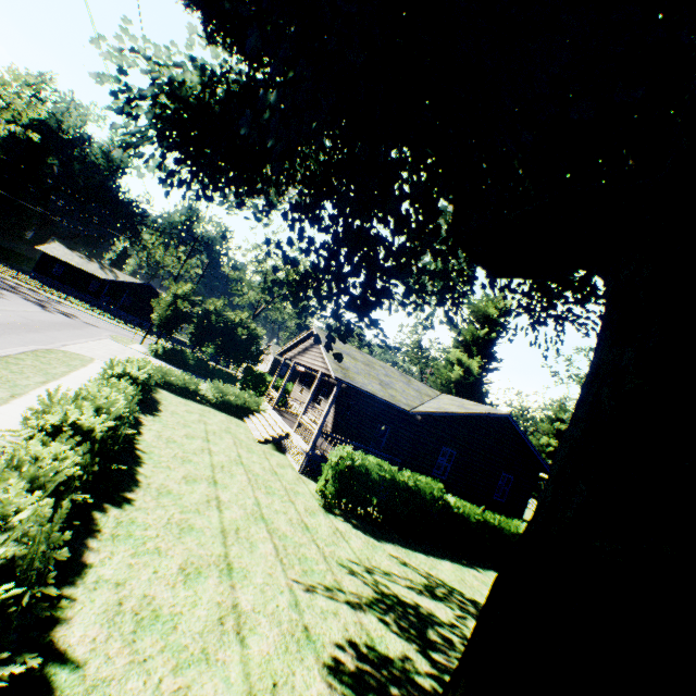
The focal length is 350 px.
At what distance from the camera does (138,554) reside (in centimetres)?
614

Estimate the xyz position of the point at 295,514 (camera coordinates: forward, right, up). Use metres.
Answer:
(10.76, -1.63, -5.16)

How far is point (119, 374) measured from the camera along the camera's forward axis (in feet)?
45.8

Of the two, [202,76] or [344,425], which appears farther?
[344,425]

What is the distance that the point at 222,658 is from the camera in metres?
4.88

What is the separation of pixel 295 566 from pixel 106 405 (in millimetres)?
5951

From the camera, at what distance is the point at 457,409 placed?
18.6m

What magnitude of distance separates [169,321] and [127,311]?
110ft

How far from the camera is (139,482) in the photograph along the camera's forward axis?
336 inches

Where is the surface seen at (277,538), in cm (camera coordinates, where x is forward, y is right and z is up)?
(884, -178, -485)

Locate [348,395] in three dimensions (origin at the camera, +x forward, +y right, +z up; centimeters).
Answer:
(2519, 4, -342)

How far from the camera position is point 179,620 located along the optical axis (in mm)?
5180

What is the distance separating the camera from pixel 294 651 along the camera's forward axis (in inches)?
219

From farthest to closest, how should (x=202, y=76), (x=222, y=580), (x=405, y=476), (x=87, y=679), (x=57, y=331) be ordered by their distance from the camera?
1. (x=57, y=331)
2. (x=405, y=476)
3. (x=222, y=580)
4. (x=202, y=76)
5. (x=87, y=679)

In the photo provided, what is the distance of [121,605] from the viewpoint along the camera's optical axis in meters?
4.99

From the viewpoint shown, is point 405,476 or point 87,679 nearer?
point 87,679

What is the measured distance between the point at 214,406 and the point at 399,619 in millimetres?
16304

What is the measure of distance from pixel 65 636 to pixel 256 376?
31.0m

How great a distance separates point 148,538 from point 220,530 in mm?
1735

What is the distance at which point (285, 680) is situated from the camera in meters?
4.99

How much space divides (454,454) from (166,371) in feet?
54.9

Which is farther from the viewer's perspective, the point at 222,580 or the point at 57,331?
the point at 57,331

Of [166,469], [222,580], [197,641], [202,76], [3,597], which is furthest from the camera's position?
[166,469]
